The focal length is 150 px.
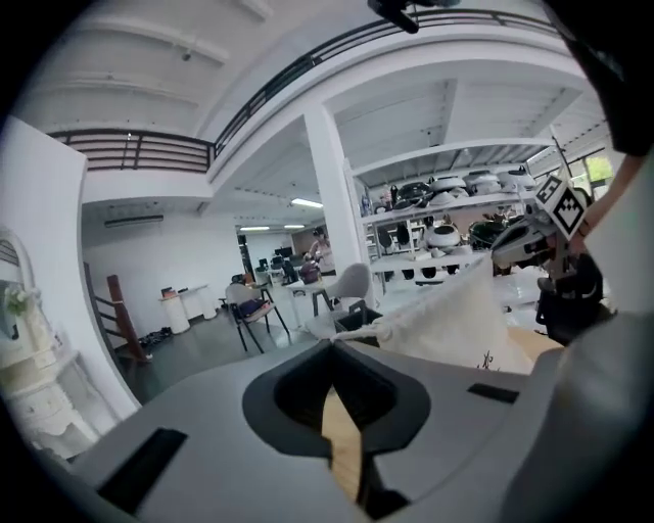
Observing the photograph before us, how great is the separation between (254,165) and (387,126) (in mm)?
2148

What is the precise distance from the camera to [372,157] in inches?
102.44

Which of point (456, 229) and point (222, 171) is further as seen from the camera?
point (222, 171)

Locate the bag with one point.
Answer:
[460,317]

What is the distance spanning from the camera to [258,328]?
213.2cm

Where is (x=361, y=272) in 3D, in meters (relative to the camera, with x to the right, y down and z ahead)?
(0.233, 0.066, 1.148)

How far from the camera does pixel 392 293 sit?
1749 mm

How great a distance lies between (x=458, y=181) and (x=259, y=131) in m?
2.201

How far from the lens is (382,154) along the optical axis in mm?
2492

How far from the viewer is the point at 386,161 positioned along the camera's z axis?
1.071m

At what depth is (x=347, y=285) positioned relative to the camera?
123.1 centimetres

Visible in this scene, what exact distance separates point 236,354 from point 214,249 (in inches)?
110.89

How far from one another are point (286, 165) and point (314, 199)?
2101 millimetres

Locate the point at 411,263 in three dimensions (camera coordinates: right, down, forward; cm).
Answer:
(65.0, -0.4, 115.6)

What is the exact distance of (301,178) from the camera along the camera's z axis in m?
3.047

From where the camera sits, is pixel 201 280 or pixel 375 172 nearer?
pixel 375 172

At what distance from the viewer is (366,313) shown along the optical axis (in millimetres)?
904

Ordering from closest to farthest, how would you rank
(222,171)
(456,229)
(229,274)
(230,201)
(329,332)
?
(329,332)
(456,229)
(222,171)
(230,201)
(229,274)
